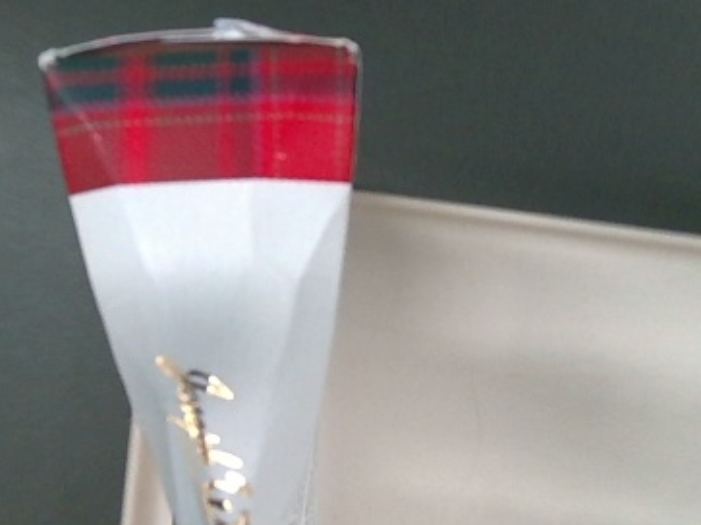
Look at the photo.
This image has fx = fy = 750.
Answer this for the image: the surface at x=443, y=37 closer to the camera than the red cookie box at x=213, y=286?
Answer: no
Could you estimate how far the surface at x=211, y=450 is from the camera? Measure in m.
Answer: 0.101 m
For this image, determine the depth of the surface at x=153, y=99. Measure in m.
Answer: 0.101 m
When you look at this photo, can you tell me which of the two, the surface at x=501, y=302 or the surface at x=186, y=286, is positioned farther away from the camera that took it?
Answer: the surface at x=501, y=302
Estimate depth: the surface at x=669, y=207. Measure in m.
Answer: 0.283 m
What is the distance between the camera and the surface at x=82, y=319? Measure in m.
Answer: 0.267 m
